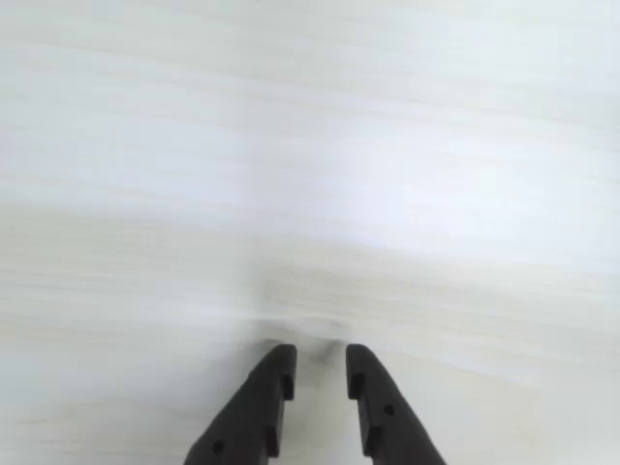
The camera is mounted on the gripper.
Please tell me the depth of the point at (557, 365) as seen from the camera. Roughly 127 mm
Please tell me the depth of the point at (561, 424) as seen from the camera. Roughly 128 mm
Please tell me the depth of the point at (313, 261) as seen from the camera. Roughly 124 mm
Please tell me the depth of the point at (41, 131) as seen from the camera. Roughly 120 mm
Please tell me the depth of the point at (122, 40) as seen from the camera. Roughly 121 mm
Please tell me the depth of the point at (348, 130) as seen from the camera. Roughly 123 mm
